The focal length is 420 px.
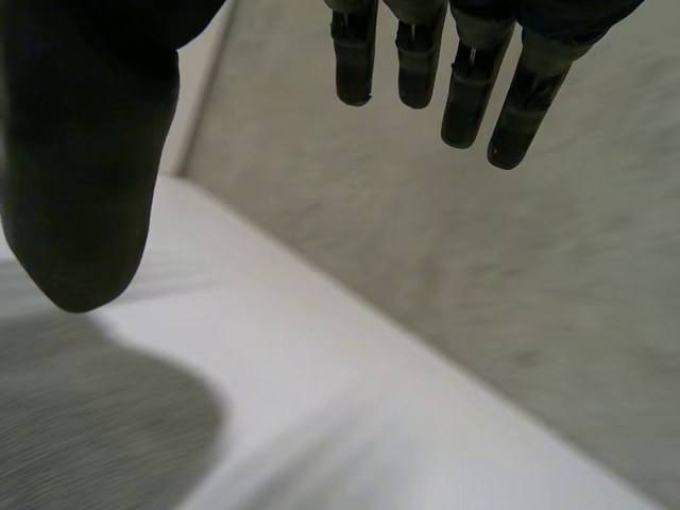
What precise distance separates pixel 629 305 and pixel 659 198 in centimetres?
13.7

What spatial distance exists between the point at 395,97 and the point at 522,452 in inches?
21.30

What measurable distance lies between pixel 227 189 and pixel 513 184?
0.54 meters

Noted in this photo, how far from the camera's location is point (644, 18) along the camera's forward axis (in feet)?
1.67

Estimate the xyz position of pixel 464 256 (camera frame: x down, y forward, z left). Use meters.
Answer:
(0.008, 0.625, -0.192)

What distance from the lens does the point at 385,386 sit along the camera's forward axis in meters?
0.52

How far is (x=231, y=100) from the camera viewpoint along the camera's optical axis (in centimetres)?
84.0

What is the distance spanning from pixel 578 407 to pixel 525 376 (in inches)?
2.90

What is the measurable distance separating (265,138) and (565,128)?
20.01 inches

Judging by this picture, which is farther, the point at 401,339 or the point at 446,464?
the point at 401,339

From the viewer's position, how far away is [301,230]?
76.5 cm

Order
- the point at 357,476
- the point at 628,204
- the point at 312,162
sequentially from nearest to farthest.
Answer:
the point at 357,476, the point at 628,204, the point at 312,162

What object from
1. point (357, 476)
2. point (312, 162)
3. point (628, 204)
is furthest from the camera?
point (312, 162)

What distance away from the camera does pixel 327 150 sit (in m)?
0.73

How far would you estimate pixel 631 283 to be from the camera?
52.5 centimetres

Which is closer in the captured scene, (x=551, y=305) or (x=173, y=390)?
(x=173, y=390)

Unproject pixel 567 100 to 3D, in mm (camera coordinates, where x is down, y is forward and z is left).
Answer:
(-202, 553, -309)

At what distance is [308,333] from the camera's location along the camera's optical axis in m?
0.55

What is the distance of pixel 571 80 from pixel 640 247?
0.768 feet

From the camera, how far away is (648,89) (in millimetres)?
510

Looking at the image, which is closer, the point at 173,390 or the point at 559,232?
the point at 173,390

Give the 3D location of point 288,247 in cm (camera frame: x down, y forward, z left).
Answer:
(-0.8, 76.7, 8.7)

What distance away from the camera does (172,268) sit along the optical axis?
56.9 centimetres
